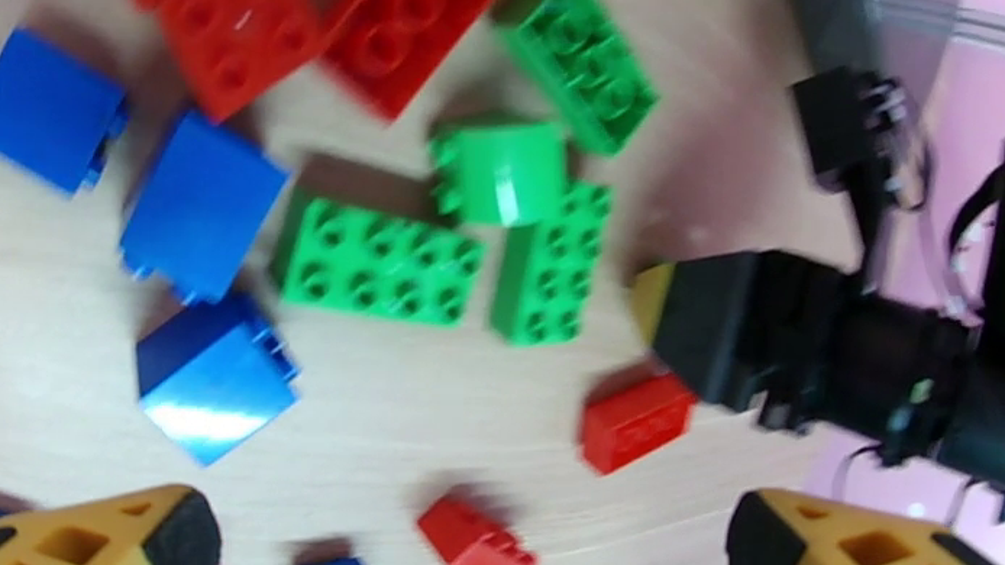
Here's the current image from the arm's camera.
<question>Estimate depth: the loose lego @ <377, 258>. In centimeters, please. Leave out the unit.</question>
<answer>17.7</answer>
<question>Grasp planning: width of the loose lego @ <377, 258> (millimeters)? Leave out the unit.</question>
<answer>31</answer>
